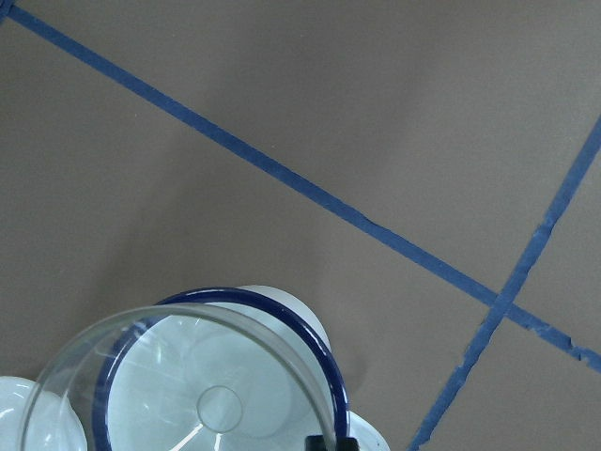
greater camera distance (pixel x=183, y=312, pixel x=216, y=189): pixel x=216, y=189
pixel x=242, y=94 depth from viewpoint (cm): 29.5
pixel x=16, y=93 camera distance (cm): 30.5
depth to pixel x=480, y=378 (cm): 27.6
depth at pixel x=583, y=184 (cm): 27.7
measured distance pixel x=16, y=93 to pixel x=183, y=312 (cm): 22.4
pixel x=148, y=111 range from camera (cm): 29.8
